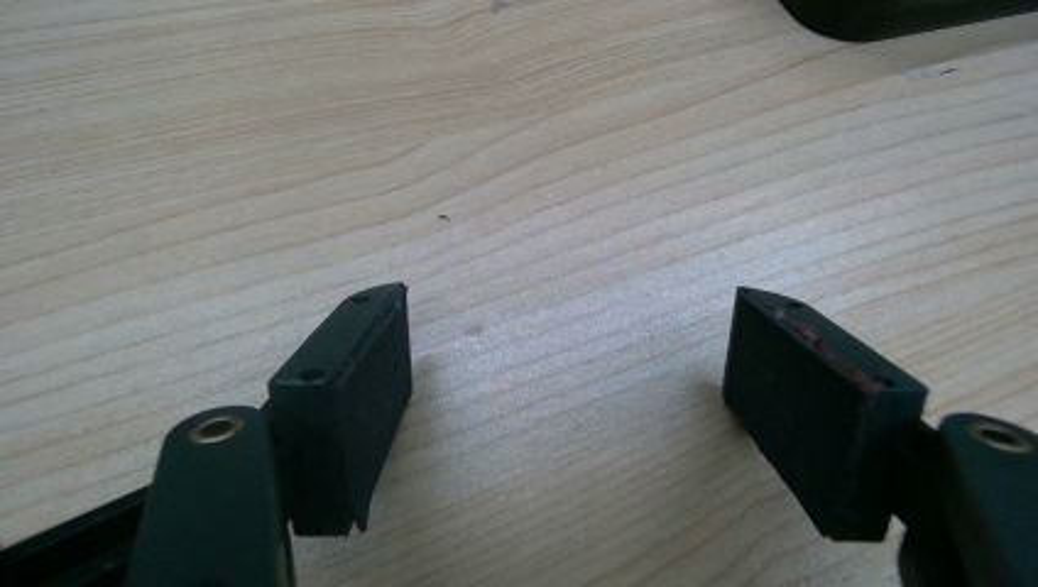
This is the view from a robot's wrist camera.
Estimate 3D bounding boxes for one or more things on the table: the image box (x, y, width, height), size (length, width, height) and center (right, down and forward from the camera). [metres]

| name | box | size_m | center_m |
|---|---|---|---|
| black plastic object | [722, 289, 206, 252] | [0.040, 0.008, 0.044] | [0.044, 0.019, 0.086] |

